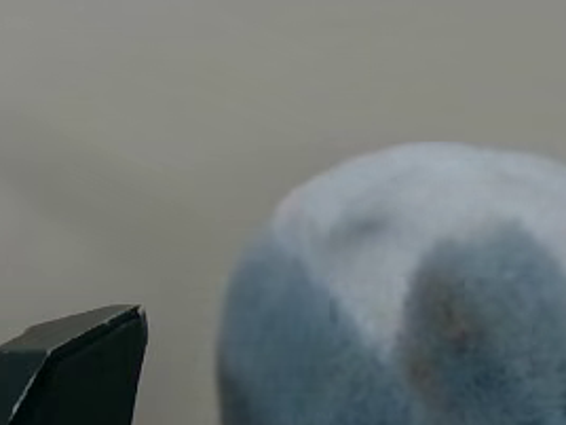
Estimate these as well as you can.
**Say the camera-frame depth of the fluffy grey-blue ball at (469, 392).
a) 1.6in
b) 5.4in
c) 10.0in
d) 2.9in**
d

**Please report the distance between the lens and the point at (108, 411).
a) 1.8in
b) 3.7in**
b

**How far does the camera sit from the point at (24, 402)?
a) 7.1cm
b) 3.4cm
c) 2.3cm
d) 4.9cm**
a

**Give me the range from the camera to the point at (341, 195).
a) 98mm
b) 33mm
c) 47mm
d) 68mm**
a

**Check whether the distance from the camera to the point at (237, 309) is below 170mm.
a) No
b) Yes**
b

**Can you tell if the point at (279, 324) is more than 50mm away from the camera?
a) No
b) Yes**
b

